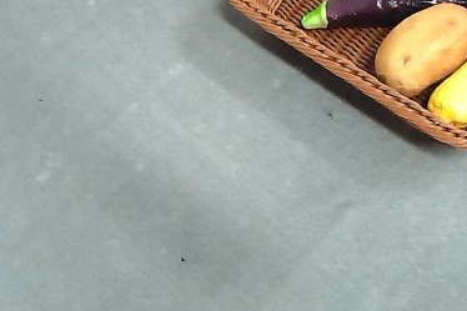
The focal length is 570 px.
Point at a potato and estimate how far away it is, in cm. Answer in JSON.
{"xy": [436, 39], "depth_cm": 47.0}
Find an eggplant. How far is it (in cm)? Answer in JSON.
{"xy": [386, 3], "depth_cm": 51.5}
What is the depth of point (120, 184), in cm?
53.0
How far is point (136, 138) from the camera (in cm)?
54.8
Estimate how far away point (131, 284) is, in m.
0.490
